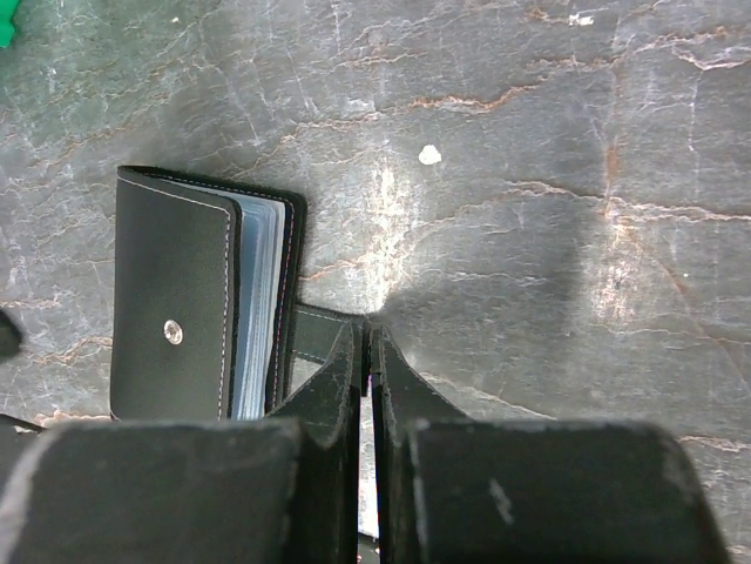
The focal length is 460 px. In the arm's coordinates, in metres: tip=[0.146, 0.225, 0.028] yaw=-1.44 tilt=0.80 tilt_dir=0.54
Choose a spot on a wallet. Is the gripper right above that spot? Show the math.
Wallet: pixel (209, 249)
Going straight down, the gripper lands at: (386, 324)
Error right in the image ≈ -0.053 m
Error up in the image ≈ 0.028 m
Image right, in the arm's axes = (cos(yaw), sin(yaw)) = (cos(-1.44), sin(-1.44)) = (0.130, -0.991)
Image up, in the arm's axes = (-sin(yaw), cos(yaw)) = (0.991, 0.130)
Move = error right × image right + error up × image up = -0.053 × (0.130, -0.991) + 0.028 × (0.991, 0.130) = (0.021, 0.056) m
New position = tip + move = (0.146, 0.225) + (0.021, 0.056) = (0.167, 0.281) m
Length of the move = √(0.021² + 0.056²) = 0.060 m
Lined up (within 0.02 m)? 0.060 ≥ 0.02, so no
